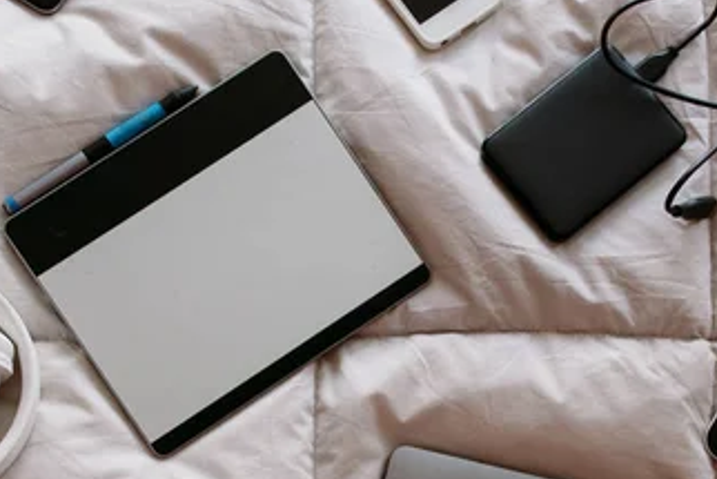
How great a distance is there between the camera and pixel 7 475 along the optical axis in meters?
0.82

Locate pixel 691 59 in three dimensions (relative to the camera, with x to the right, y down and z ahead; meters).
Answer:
(0.24, -0.13, 0.91)

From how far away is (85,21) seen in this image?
2.88 feet

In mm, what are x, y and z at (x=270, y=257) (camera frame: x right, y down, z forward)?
(-60, 12, 868)

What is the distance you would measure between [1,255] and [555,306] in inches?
15.0

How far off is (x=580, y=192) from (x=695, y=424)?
18 cm

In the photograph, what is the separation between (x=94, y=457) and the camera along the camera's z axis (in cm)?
84

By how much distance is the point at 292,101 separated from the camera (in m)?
0.87

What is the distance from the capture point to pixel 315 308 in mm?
866

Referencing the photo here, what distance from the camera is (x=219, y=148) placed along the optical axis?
2.86 feet

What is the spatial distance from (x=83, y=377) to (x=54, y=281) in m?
0.07

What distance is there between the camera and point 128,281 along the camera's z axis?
857 millimetres

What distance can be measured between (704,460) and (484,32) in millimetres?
331

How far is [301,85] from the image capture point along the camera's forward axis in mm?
874

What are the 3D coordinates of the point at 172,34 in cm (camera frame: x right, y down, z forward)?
(-13, -14, 88)

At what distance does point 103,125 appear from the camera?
87cm

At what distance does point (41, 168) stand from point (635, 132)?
0.41m

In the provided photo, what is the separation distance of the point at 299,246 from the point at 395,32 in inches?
6.6
